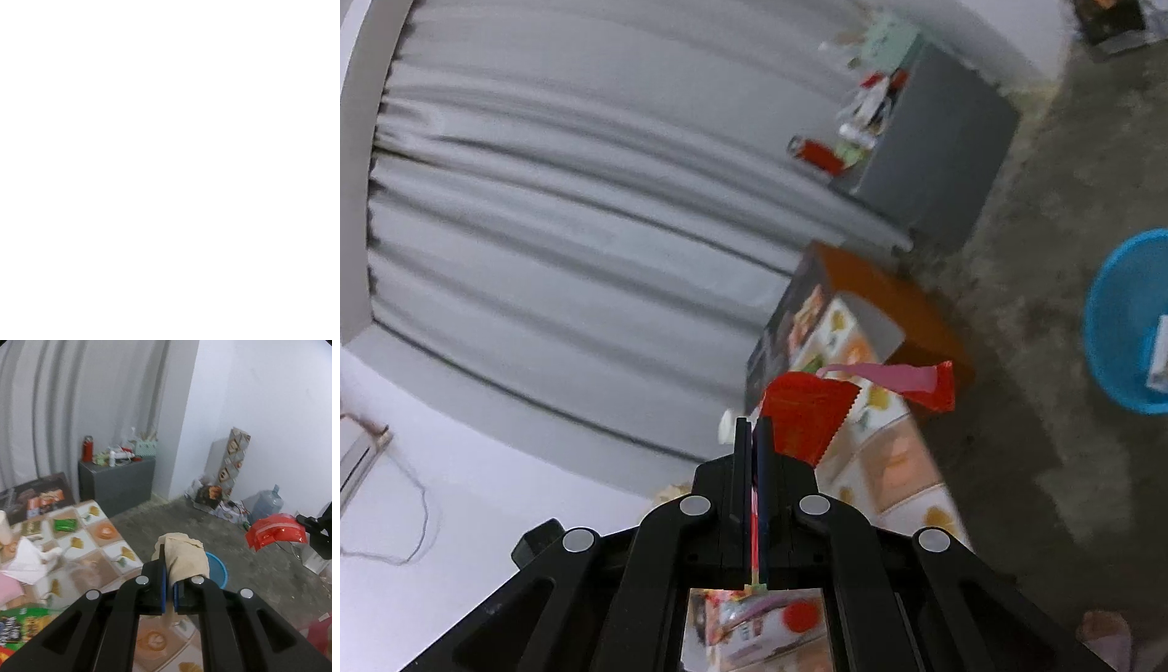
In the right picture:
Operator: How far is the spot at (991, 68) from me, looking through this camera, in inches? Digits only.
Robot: 30.1
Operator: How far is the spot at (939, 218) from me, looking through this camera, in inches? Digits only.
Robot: 38.1
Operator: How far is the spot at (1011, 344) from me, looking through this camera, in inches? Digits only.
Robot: 28.2
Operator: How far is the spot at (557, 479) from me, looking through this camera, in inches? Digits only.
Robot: 54.4
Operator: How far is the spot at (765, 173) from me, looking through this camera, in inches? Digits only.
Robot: 44.6
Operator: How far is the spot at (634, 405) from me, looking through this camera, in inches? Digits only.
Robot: 58.7
